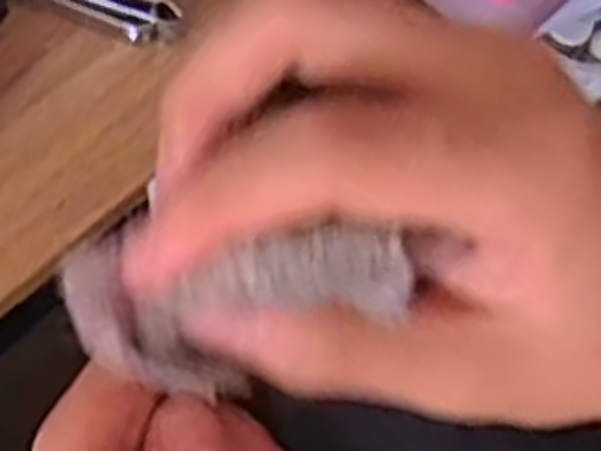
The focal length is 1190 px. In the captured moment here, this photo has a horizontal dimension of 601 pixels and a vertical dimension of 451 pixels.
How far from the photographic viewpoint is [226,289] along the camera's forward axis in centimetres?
21.4

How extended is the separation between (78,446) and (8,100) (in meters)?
0.148

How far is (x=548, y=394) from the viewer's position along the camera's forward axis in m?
0.245

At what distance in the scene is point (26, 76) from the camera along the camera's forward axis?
0.340 metres

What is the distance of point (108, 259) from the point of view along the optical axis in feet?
0.749

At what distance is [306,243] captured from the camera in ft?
0.687

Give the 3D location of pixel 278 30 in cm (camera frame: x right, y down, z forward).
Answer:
(-0.4, -3.5, 21.6)

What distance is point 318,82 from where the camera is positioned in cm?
22.1

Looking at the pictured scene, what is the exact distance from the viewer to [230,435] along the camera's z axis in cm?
23.7

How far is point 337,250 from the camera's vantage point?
0.689 feet

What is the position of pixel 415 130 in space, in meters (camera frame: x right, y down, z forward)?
(0.020, -0.017, 0.210)

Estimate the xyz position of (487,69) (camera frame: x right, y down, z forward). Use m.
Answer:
(0.035, -0.029, 0.224)

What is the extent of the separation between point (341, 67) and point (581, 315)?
0.217 feet

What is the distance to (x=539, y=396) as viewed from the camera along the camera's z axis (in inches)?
9.62
